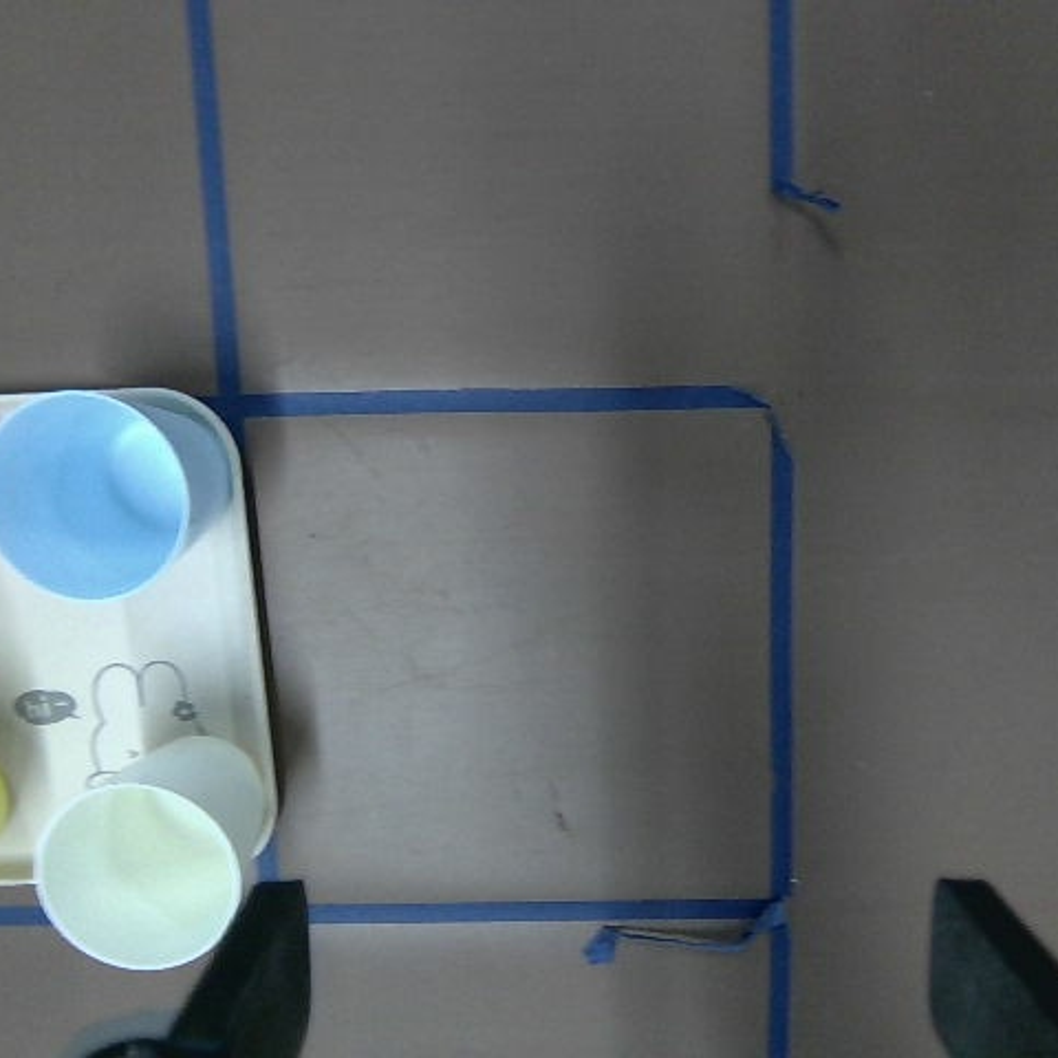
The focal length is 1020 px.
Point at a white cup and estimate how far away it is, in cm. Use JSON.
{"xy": [144, 858], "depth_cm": 42.8}
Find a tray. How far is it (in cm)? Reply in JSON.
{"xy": [67, 688], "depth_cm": 46.4}
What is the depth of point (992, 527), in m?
0.451
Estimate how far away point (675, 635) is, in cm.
45.9
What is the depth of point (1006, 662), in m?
0.461
